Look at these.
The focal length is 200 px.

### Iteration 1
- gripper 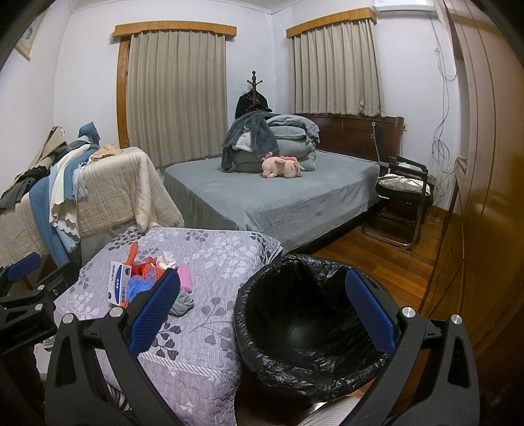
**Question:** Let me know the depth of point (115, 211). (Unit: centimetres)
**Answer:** 66.4


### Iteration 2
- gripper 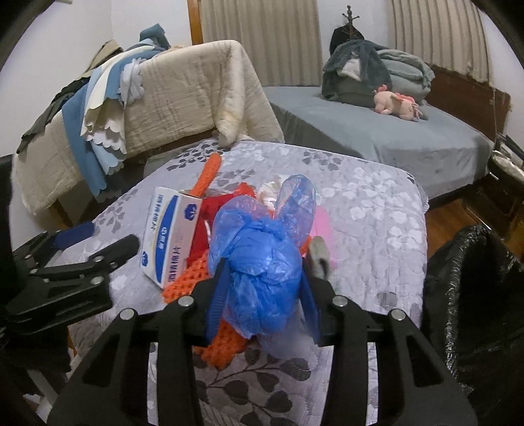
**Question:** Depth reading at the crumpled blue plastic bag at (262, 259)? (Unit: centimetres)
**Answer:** 10.6

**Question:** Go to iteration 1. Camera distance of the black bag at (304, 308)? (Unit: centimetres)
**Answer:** 47.7


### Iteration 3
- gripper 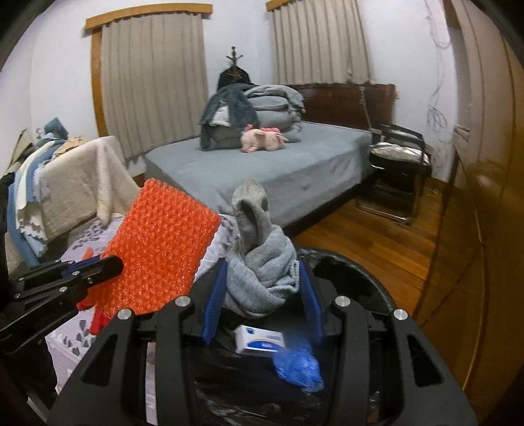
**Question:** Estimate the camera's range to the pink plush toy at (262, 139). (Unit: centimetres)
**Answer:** 126.0

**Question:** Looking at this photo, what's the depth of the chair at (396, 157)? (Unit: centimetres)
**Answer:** 107.9

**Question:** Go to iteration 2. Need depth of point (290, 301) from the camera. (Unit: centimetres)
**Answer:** 10.0


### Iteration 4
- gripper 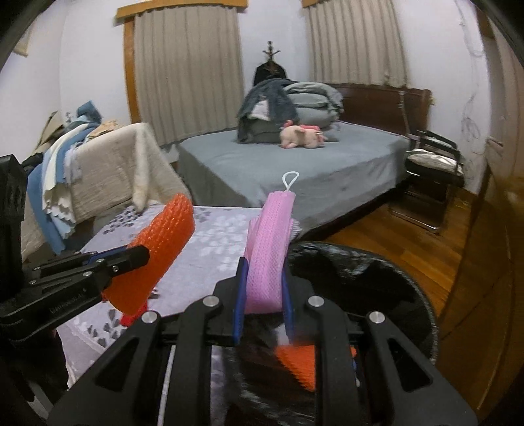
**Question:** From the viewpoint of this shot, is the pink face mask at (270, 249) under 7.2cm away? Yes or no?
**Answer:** No.

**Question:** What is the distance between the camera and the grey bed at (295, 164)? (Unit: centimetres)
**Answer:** 95.5

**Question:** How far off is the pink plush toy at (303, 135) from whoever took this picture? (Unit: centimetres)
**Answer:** 121.6


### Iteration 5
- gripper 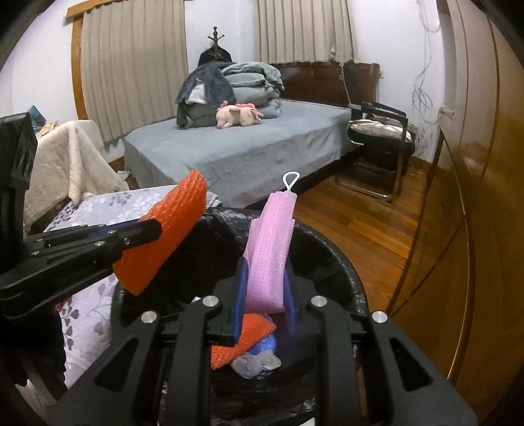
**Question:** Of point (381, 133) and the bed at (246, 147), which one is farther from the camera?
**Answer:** point (381, 133)

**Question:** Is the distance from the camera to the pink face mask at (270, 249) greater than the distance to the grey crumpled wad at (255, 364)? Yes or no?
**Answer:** No.

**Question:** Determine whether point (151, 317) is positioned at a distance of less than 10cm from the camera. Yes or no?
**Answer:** Yes.

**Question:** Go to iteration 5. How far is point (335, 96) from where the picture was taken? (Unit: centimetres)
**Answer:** 189.6

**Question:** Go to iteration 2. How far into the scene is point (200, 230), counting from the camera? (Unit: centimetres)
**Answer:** 21.5

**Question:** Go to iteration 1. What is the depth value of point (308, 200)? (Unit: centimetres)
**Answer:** 115.2

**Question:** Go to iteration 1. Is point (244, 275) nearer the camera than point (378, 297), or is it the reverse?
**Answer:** point (378, 297)

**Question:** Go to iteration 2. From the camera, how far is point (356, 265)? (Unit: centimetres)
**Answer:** 20.6

